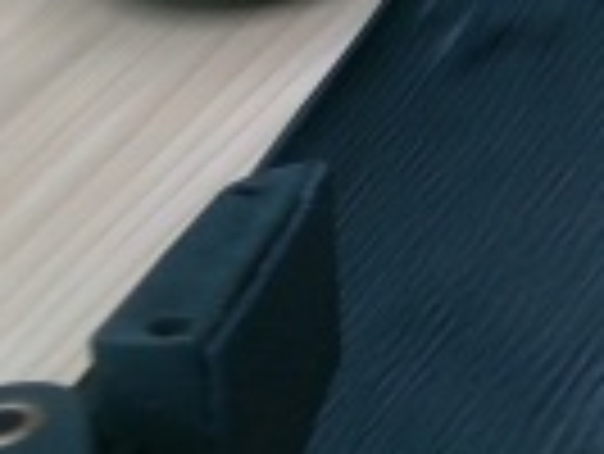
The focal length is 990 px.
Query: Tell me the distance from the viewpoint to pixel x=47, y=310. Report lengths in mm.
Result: 209mm, roughly.
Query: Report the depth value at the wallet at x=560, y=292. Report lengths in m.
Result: Around 0.136m.
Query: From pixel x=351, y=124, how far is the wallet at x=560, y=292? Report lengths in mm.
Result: Approximately 53mm.
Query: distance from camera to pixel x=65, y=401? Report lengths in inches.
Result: Pixel x=65, y=401 sits about 2.9in away.
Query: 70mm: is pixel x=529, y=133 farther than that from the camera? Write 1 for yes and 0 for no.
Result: 1
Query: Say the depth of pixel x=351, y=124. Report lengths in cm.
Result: About 17.2cm from the camera.
